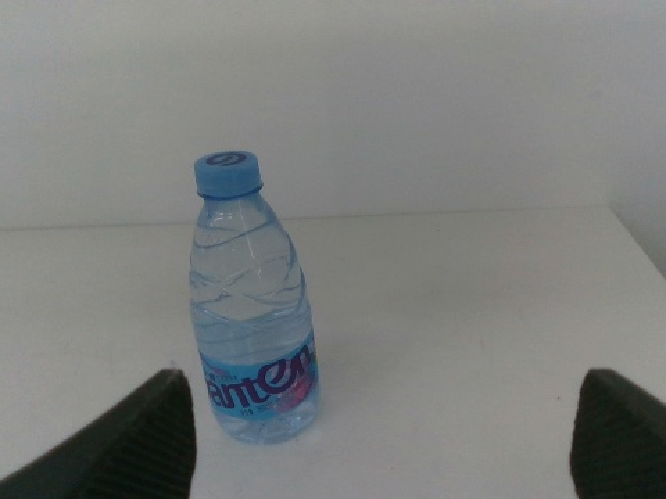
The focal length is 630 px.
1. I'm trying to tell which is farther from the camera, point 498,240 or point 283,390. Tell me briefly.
The more distant is point 498,240.
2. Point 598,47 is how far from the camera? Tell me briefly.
The camera is 0.561 m from point 598,47.
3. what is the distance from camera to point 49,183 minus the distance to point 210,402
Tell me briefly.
0.261 m more distance.
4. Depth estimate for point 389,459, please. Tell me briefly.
Its depth is about 0.348 m.
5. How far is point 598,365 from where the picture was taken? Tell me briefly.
It's about 0.412 m away.
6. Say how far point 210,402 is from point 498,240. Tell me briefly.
Close to 0.319 m.
